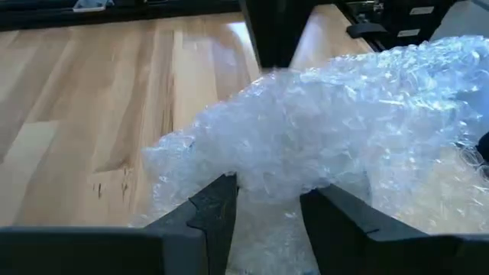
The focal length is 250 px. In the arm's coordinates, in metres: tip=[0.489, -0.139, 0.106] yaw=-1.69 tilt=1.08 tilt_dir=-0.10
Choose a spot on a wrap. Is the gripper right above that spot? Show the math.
Wrap: at (306, 137)
Going straight down, the gripper lands at: (269, 182)
Offset right in the image ≈ 0.014 m
Offset up in the image ≈ 0.004 m
Image right, in the arm's axes = (cos(yaw), sin(yaw)) = (cos(-1.69), sin(-1.69)) = (-0.119, -0.993)
Image up, in the arm's axes = (-sin(yaw), cos(yaw)) = (0.993, -0.119)
Move = offset right * image right + offset up * image up = 0.014 * (-0.119, -0.993) + 0.004 * (0.993, -0.119) = (0.002, -0.014) m
Target = tip + move = (0.489, -0.139) + (0.002, -0.014) = (0.491, -0.153) m
Length of the move = sqrt(0.002^2 + (-0.014)^2) = 0.014 m
Lined up (within 0.02 m)? 0.014 < 0.02, so yes
